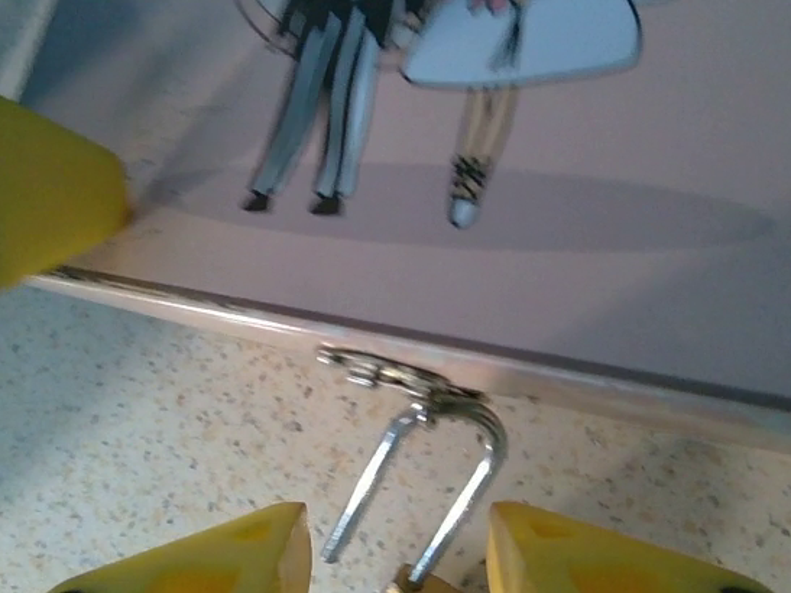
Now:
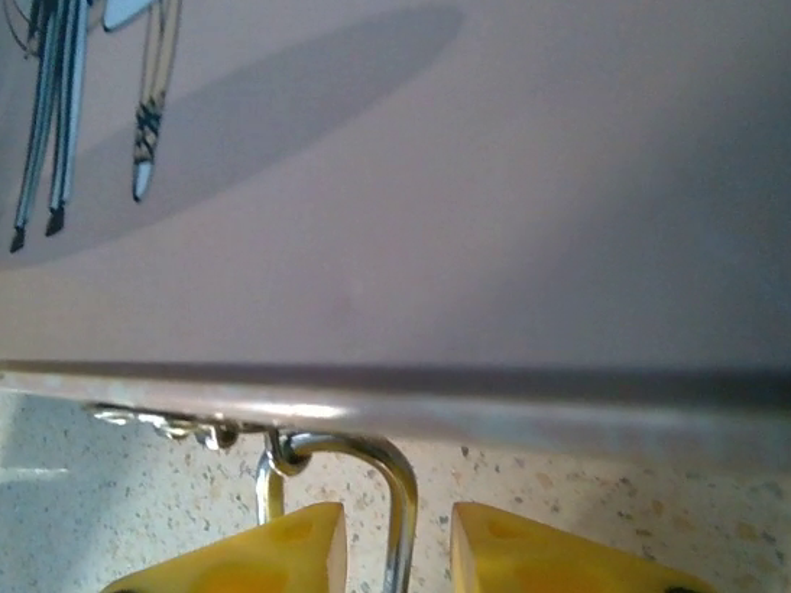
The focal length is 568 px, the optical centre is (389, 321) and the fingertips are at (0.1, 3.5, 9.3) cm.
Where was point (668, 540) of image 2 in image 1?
[634, 526]
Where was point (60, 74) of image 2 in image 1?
[329, 85]
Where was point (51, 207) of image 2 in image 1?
[318, 192]
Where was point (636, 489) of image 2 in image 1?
[616, 488]
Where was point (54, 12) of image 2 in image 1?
[319, 28]
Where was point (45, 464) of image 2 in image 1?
out of view
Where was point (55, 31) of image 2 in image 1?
[324, 47]
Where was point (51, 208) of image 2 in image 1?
[318, 193]
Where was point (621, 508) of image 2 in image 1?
[602, 500]
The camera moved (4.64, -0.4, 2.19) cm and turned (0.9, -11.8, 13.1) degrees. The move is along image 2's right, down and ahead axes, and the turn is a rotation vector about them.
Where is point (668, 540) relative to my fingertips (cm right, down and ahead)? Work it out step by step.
Same point in image 1: (634, 526)
Lens distortion: small
Without the rotation = (634, 526) rotated by (-0.9, 11.8, -13.1) degrees = (839, 480)
Shift in x = 839 - 668 = 171 px
Pixels from centre = 839 - 389 = 450 px
Depth = (focal length × move right - pixels from centre × move ahead) / shift = (568 × 4.64 - 450 × 2.19) / 171 = (2635.52 - 985.5) / 171 = 1650.02 / 171 = 9.6 cm
Right of the camera = (x - centre x) × depth / focal length = (668 - 389) × 9.6 / 568 = 4.7 cm
Down from the camera = (y - centre y) × depth / focal length = (540 - 321) × 9.6 / 568 = 3.7 cm
From the fingertips = (right, down, depth) - fingertips = (4.7, 3.7, 9.6) - (0.1, 3.5, 9.3) = (4.6, 0.2, 0.3) cm
Between the fingers? maybe
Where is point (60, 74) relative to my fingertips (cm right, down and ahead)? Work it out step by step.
Same point in image 1: (329, 85)
Lens distortion: small
Without the rotation = (329, 85) rotated by (-0.9, 11.8, -13.1) degrees = (395, 104)
Shift in x = 395 - 60 = 335 px
Pixels from centre = 395 - 389 = 6 px
Depth = (focal length × move right - pixels from centre × move ahead) / shift = (568 × 4.64 - 6 × 2.19) / 335 = (2635.52 - 13.14) / 335 = 2622.38 / 335 = 7.8 cm
Right of the camera = (x - centre x) × depth / focal length = (60 - 389) × 7.8 / 568 = -4.5 cm
Down from the camera = (y - centre y) × depth / focal length = (74 - 321) × 7.8 / 568 = -3.4 cm
From the fingertips = (right, down, depth) - fingertips = (-4.5, -3.4, 7.8) - (0.1, 3.5, 9.3) = (-4.6, -6.9, -1.5) cm
Between the fingers? no
